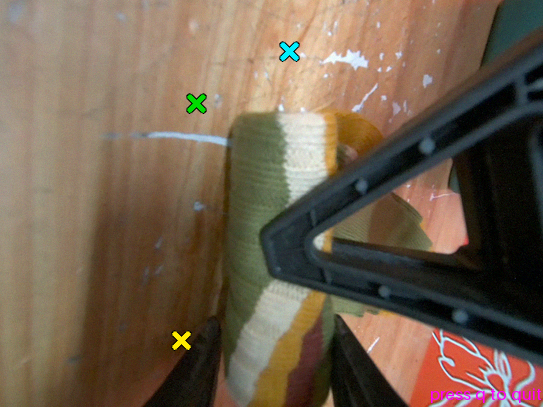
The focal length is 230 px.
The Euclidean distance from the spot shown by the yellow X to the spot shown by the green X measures 8 cm.
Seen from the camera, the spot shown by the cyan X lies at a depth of 9 cm.
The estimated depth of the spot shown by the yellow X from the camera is 9 cm.
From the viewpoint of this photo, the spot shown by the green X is 7 cm away.
